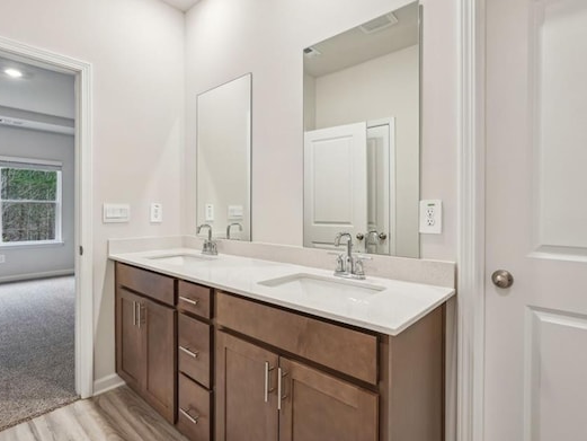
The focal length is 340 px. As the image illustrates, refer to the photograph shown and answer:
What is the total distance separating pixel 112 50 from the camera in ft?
7.15

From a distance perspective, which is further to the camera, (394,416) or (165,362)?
(165,362)

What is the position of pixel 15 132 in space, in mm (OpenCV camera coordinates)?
(-4504, -1423, 5224)

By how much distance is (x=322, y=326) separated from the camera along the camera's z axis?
108cm

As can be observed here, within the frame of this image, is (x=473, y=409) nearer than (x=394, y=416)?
No

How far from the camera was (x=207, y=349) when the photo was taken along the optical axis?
148 cm

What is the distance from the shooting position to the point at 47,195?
5.67m

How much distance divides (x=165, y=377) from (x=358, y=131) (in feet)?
5.23

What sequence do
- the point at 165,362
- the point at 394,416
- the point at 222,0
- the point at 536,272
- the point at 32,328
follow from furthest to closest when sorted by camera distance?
1. the point at 32,328
2. the point at 222,0
3. the point at 165,362
4. the point at 536,272
5. the point at 394,416

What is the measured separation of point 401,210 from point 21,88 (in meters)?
4.75

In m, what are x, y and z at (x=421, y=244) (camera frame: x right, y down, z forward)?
(0.54, 0.10, 1.44)

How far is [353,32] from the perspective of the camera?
162cm

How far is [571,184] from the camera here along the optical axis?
1185 mm

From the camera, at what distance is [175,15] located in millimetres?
2532

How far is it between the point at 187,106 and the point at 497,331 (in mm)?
2431

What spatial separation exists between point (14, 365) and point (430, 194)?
3047mm

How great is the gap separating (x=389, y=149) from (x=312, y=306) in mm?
819

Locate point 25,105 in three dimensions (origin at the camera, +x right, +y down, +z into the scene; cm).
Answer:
(-375, -161, 451)

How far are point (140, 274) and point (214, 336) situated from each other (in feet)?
2.40

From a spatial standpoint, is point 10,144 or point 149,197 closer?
point 149,197

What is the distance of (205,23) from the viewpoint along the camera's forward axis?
2405 mm

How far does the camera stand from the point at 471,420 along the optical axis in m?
1.34

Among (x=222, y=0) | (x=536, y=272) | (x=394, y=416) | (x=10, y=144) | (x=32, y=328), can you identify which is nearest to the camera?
(x=394, y=416)
